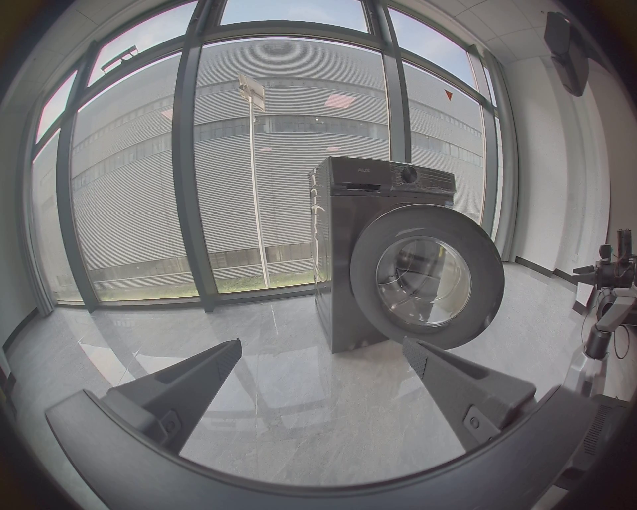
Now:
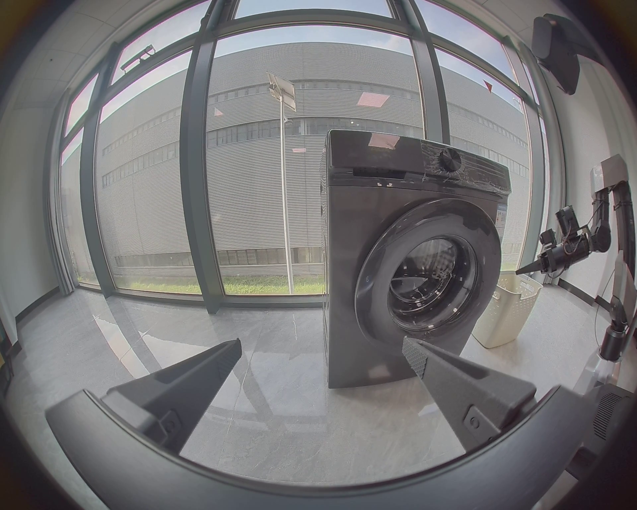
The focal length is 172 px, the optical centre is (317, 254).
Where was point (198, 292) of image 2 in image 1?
[190, 294]
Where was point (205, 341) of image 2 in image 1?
[211, 337]
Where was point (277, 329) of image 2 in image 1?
[275, 317]
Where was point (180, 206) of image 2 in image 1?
[170, 210]
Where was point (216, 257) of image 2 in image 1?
[209, 258]
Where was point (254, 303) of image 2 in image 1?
[249, 298]
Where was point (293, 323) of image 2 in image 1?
[288, 309]
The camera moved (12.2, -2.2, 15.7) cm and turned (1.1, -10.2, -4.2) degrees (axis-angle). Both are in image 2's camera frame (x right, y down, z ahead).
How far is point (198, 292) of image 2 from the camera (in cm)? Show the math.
In image 1: (190, 294)
Lens distortion: too large to triangulate
Depth ≈ 114.7 cm
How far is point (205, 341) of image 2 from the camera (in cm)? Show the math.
In image 1: (211, 337)
Lens distortion: too large to triangulate
Depth ≈ 78.8 cm
